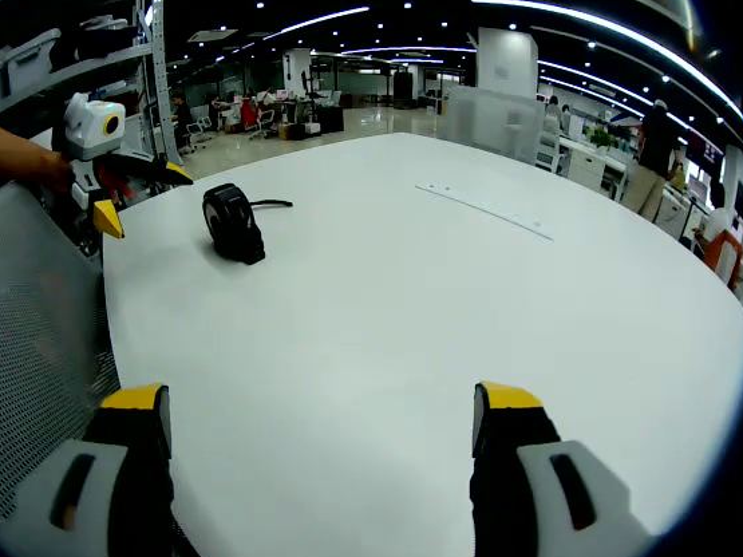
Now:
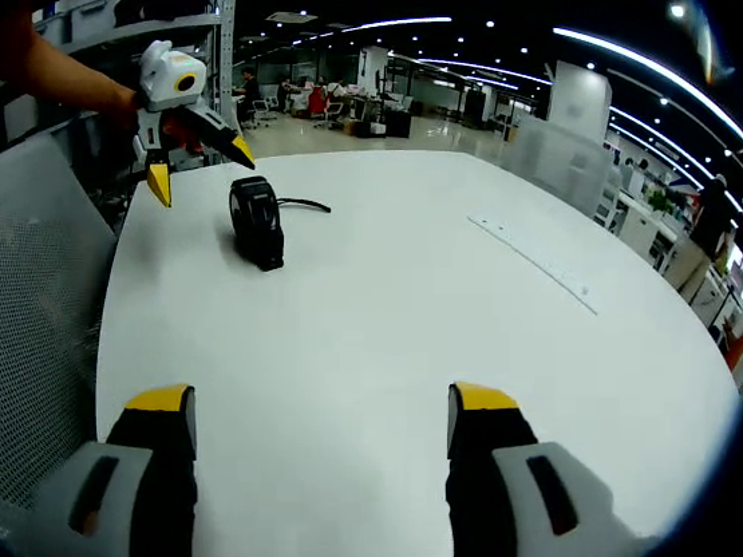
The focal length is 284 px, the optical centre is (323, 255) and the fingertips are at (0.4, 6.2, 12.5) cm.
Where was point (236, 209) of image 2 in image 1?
[213, 216]
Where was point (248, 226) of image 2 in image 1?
[226, 229]
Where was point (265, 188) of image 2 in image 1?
[236, 191]
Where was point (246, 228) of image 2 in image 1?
[225, 231]
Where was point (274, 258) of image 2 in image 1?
[258, 251]
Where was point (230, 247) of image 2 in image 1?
[212, 252]
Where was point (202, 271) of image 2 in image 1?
[191, 278]
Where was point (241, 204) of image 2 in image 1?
[218, 209]
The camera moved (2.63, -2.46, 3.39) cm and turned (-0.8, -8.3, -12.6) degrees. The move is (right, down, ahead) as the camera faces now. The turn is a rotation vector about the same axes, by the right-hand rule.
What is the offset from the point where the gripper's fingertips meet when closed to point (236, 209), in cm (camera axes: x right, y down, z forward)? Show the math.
In image 1: (213, 216)
Lens distortion: too large to triangulate
Estimated depth ≈ 32.2 cm
Right of the camera ≈ -10.3 cm
Down from the camera ≈ -5.4 cm
Offset = (right, down, depth) − fingertips = (-10.3, -5.4, 32.2) − (0.4, 6.2, 12.5) = (-10.7, -11.6, 19.7) cm
Between the fingers? no
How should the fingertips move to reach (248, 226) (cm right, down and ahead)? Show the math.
In image 1: (226, 229)
Lens distortion: small
Without the rotation = (226, 229) rotated by (0.8, 8.3, 12.6) degrees = (278, 211)
Parallax in x = 278 − 248 = 30 px
Pixels from centre = 278 − 323 = -45 px
Depth = (focal length × move right − pixels from centre × move ahead) ÷ parallax = (284 × 2.63 − (-45) × 3.39) ÷ 30 = (746.92 − (-152.55)) ÷ 30 = 899.47 ÷ 30 = 30.0 cm
Right of the camera ≈ -8.2 cm
Down from the camera ≈ -3.1 cm
Offset = (right, down, depth) − fingertips = (-8.2, -3.1, 30.0) − (0.4, 6.2, 12.5) = (-8.6, -9.3, 17.5) cm
Between the fingers? no
